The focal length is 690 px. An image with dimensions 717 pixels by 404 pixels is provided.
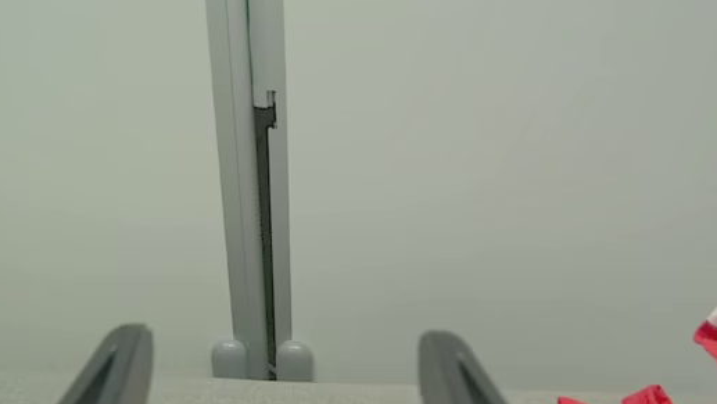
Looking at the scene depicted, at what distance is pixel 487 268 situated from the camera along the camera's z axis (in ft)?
2.236

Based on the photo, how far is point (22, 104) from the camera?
655mm

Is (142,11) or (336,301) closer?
(142,11)

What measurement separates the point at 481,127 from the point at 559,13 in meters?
0.108

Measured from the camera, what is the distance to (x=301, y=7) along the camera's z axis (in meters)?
0.623

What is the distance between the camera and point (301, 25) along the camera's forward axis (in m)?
0.627

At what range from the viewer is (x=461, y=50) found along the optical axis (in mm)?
627

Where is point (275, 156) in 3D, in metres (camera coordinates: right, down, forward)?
(-0.081, -0.044, 0.665)

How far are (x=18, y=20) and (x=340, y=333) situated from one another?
432 mm

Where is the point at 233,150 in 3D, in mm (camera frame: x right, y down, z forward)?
(-120, -50, 662)

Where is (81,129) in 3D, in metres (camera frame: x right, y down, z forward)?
(-0.270, -0.071, 0.660)

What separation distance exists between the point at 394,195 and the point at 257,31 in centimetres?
19.4

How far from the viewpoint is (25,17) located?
63.3cm

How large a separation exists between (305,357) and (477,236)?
218mm

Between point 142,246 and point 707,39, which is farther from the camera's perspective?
point 142,246

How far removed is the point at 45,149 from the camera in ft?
2.185

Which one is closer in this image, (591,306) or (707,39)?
(707,39)

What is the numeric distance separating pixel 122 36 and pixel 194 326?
0.296m

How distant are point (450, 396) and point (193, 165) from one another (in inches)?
23.74

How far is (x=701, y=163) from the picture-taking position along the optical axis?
0.644m

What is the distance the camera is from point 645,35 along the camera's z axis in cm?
61.7
